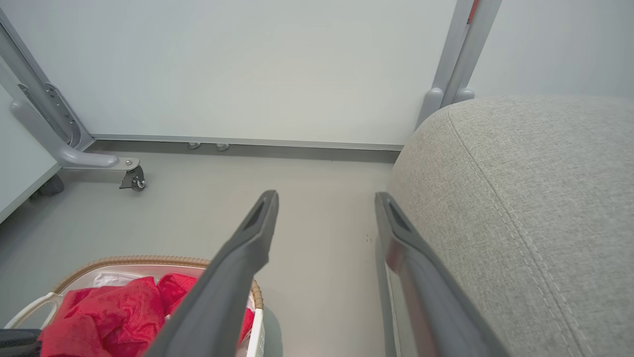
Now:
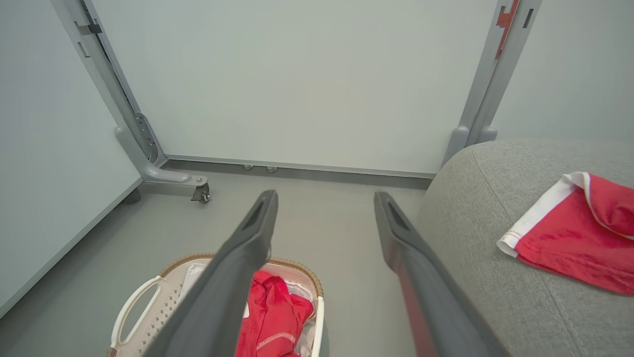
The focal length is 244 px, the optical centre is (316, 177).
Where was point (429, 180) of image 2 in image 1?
[397, 153]
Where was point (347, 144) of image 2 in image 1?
[305, 113]
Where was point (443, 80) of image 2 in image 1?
[413, 30]
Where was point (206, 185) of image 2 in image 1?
[138, 169]
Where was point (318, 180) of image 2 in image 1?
[277, 157]
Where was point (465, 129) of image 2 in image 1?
[439, 91]
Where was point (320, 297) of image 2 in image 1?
[258, 309]
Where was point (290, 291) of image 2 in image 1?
hidden
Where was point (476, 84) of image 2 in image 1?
[452, 36]
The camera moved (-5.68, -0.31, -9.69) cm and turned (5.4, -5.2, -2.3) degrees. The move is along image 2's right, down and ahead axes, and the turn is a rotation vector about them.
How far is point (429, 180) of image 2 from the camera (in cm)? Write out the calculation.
In image 1: (397, 153)
Lens distortion: small
With the camera's turn undone = (397, 153) rotated by (-5.4, 5.2, 2.3) degrees = (422, 179)
Shift in x = 422 - 429 = -7 px, too small to triangulate
Depth ≈ 81.0 cm
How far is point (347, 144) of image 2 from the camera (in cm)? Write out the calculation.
In image 1: (305, 113)
Lens distortion: small
With the camera's turn undone = (305, 113) rotated by (-5.4, 5.2, 2.3) degrees = (329, 137)
Shift in x = 329 - 347 = -18 px
Pixels from centre = 329 - 316 = 13 px
Depth = (focal length · move right - pixels from centre · move ahead) / shift = (244 · (-5.68) - 13 · (-9.69)) / (-18) = (-1385.92 - (-125.97)) / (-18) = -1259.95 / (-18) = 70.0 cm
